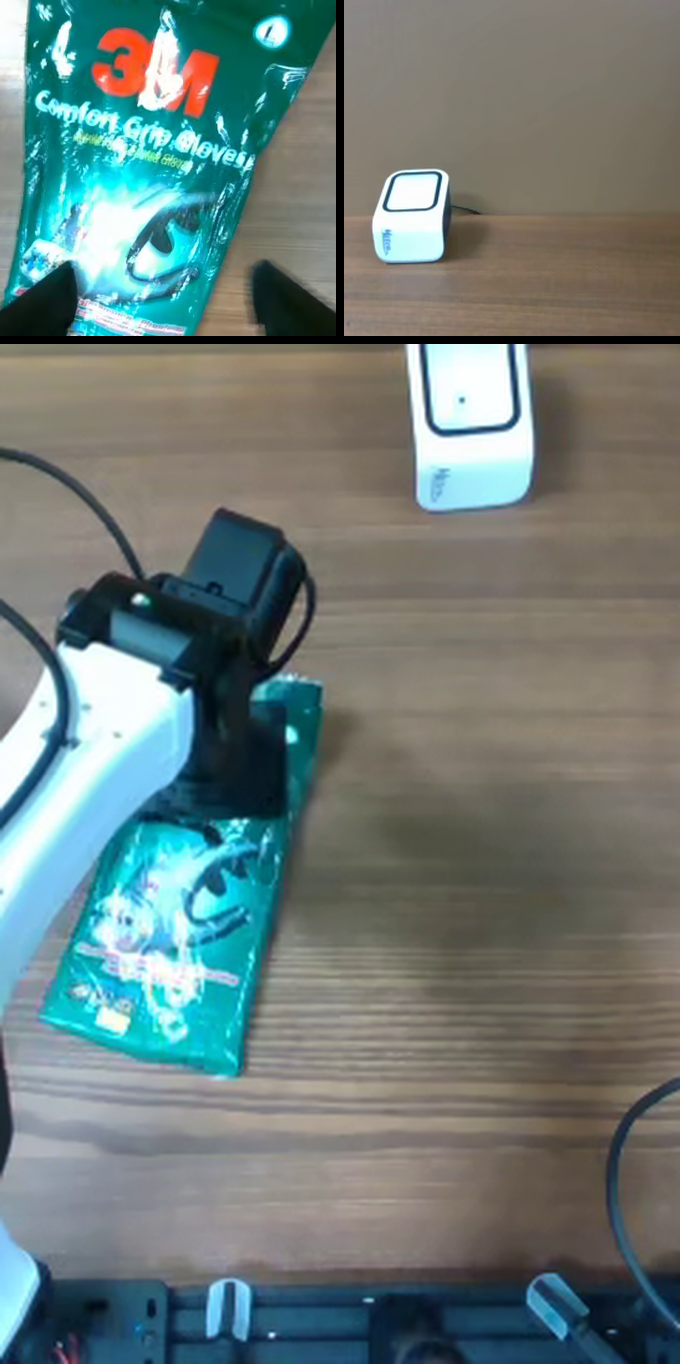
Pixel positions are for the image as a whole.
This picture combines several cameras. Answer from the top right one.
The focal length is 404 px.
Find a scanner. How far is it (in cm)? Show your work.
Location: (411, 216)
Opposite edges: (374, 215), (449, 215)
Apparent span = 449 − 374 = 75 px
True span ≈ 9.6 cm
Depth = focal length × true span ÷ apparent span = 404 × 9.6 ÷ 75 = 51.7 cm
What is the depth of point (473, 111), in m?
0.585
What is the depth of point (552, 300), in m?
0.437
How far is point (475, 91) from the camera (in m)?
0.573
